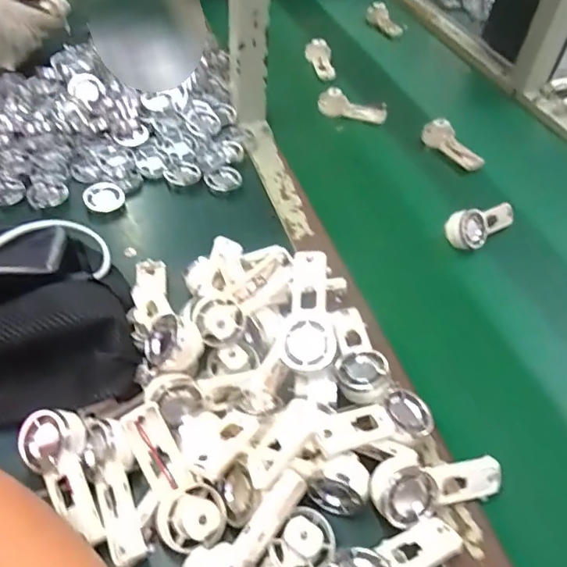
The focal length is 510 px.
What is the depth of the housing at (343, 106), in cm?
71.4
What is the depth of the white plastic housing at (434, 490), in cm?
34.5
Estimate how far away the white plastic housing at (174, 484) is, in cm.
32.2
